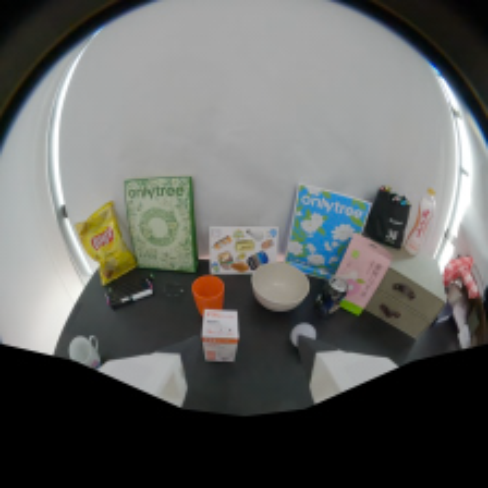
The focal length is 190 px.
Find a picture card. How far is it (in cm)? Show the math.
Location: (242, 249)
Edges: (210, 250), (277, 250)
Apparent span = 277 - 210 = 67 px
True span ~ 20.9 cm
Distance = focal length * true span / apparent span = 190 * 20.9 / 67 = 59.3 cm
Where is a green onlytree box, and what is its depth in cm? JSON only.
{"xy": [160, 223], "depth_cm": 50.0}
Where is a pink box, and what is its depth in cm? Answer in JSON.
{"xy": [362, 273], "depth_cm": 43.6}
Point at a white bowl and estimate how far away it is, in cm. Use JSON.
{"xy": [279, 286], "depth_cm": 53.4}
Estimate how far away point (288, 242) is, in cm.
57.2
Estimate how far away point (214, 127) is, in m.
0.40
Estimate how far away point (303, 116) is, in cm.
38.3
